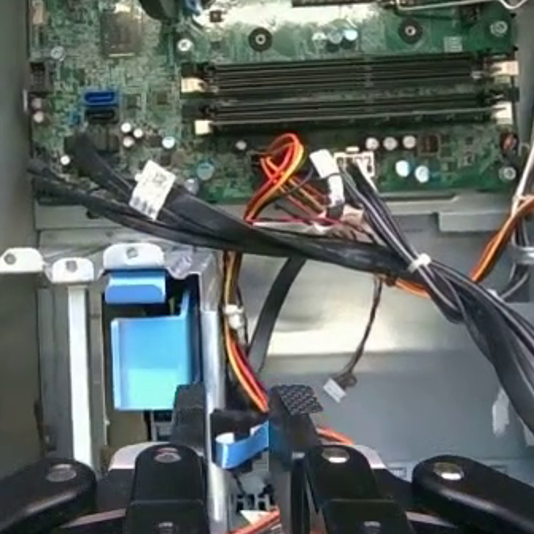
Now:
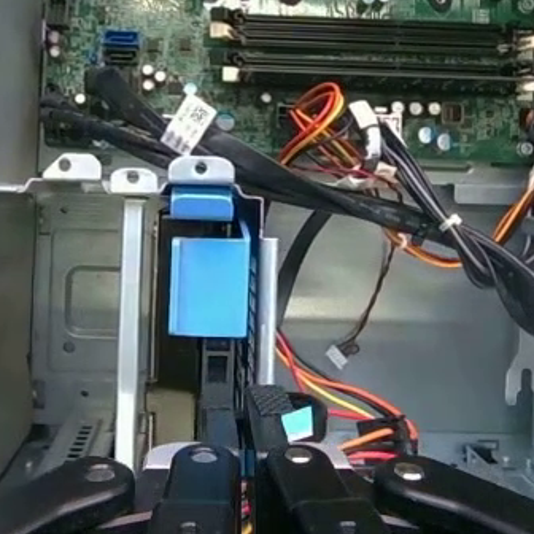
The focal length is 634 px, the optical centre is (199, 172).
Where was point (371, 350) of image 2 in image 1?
[368, 382]
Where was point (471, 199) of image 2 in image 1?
[457, 226]
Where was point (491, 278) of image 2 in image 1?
[462, 316]
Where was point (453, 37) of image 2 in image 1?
[425, 68]
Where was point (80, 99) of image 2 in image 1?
[65, 160]
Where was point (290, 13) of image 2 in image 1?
[260, 59]
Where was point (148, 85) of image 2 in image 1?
[128, 141]
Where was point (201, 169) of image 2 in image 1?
[132, 254]
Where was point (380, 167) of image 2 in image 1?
[347, 212]
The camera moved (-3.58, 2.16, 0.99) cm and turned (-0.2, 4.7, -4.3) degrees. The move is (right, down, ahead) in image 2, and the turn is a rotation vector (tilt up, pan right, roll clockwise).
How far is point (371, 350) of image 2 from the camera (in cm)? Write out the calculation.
Match in image 1: (368, 382)
Lens distortion: small
Without the rotation = (368, 382) rotated by (0.2, -4.7, 4.3) degrees = (298, 386)
Shift in x = 298 - 371 = -73 px
Pixels from centre = 298 - 199 = 99 px
Depth = (focal length × move right - pixels from centre × move ahead) / shift = (634 × (-3.58) - 99 × 0.99) / (-73) = (-2269.72 - 98.01) / (-73) = -2367.73 / (-73) = 32.4 cm
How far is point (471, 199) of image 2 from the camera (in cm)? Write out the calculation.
Match in image 1: (457, 226)
Lens distortion: small
Without the rotation = (457, 226) rotated by (0.2, -4.7, 4.3) degrees = (394, 239)
Shift in x = 394 - 471 = -77 px
Pixels from centre = 394 - 199 = 195 px
Depth = (focal length × move right - pixels from centre × move ahead) / shift = (634 × (-3.58) - 195 × 0.99) / (-77) = (-2269.72 - 193.05) / (-77) = -2462.77 / (-77) = 32.0 cm
